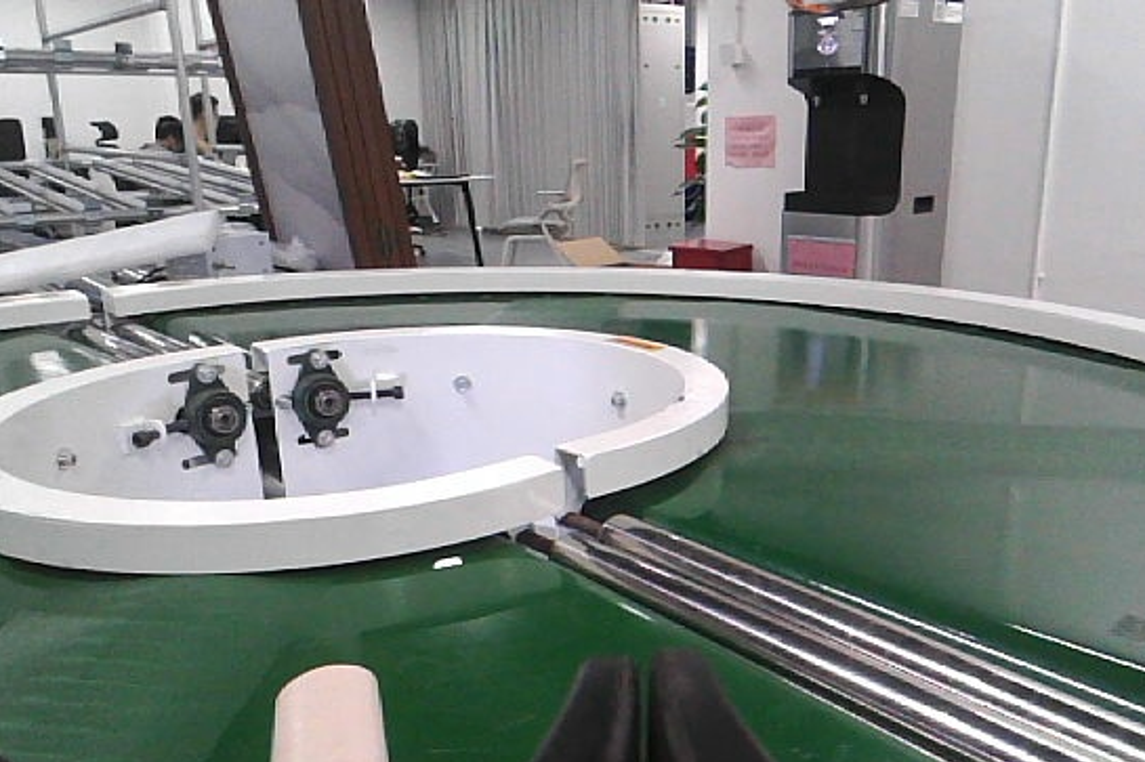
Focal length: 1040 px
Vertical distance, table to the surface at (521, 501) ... 2.5 cm
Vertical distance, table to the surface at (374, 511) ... 3.6 cm
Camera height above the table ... 25.6 cm
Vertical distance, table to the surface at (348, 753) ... 5.7 cm
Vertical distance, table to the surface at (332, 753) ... 5.7 cm
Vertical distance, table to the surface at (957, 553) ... 0.0 cm
